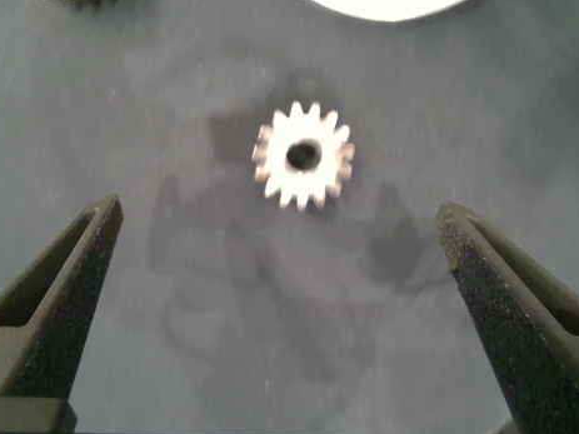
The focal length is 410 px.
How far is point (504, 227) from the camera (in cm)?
20.3
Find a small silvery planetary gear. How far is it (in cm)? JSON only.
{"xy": [302, 158], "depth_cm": 17.8}
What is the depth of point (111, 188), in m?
0.198
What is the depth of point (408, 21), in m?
0.180
